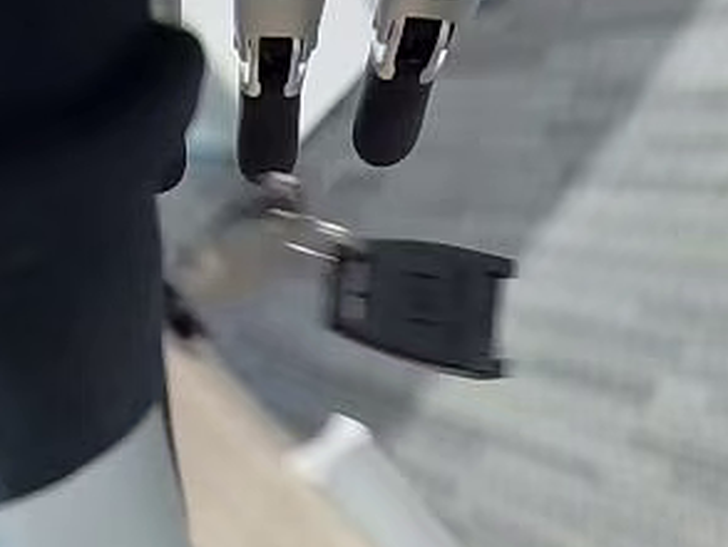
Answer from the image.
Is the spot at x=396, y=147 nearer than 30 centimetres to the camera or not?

yes

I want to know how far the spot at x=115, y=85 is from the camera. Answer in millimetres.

I'd say 65 millimetres.

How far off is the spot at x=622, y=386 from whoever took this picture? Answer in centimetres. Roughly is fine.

The camera is 101 centimetres from the spot at x=622, y=386.

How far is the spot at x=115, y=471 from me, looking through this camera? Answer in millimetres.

Close to 85 millimetres.

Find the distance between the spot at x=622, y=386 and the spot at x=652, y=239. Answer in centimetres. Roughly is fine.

Somewhere around 25 centimetres.

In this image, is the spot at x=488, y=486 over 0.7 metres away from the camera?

yes

